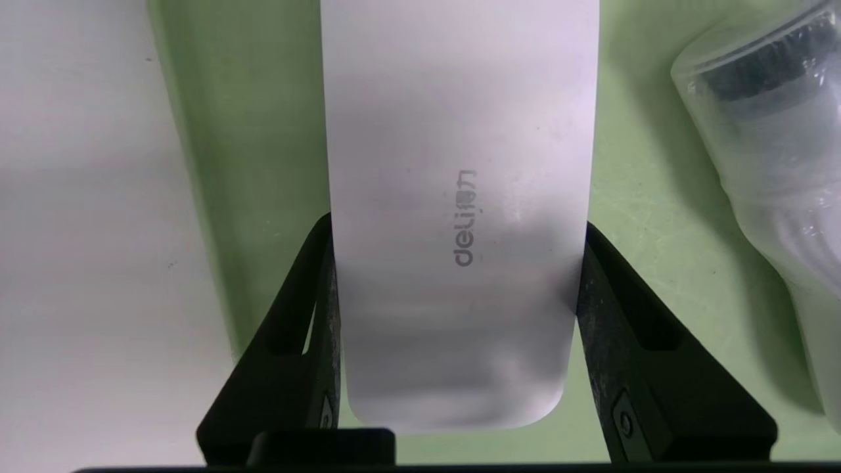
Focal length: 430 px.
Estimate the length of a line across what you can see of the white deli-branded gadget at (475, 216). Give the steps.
Actual size ≈ 6.6 cm
Endpoints: (332, 216), (586, 216)
Apparent size = 586 - 332 = 254 px
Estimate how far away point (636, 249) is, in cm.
13.7
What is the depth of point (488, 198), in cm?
10.8
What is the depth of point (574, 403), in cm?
15.1
